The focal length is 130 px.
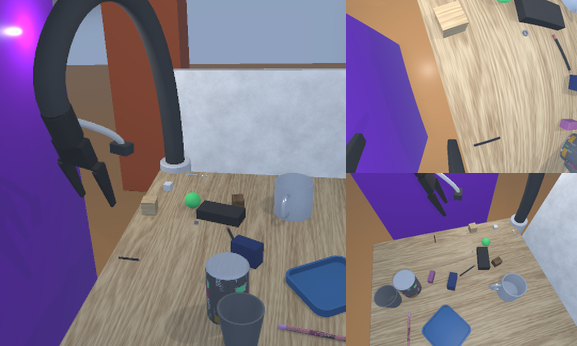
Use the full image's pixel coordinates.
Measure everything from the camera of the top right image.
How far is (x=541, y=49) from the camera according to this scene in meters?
0.202

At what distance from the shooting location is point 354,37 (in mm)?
307

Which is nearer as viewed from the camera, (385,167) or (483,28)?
(483,28)

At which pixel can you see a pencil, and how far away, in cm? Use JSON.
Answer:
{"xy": [562, 52], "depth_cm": 20.5}

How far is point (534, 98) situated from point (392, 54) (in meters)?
0.727

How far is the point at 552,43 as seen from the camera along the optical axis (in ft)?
0.671

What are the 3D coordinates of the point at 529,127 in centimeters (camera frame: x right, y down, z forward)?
(13.0, 7.6, 21.3)

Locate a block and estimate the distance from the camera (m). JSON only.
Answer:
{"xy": [450, 19], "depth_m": 0.145}

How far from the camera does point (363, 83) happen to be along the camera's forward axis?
32.8 cm

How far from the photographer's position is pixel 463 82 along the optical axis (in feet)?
0.621

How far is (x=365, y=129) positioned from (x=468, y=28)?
367 mm

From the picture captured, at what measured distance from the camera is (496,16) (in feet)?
0.611

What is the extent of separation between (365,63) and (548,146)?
60.2 centimetres

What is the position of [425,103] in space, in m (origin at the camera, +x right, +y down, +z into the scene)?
(-0.259, 0.125, 0.895)

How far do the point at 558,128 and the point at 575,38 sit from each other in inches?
8.38

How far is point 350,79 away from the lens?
26.4 centimetres

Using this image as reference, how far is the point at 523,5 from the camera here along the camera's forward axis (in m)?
0.165

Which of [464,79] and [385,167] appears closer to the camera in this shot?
[464,79]

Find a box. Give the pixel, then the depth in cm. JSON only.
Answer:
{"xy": [538, 12], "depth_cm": 16.8}
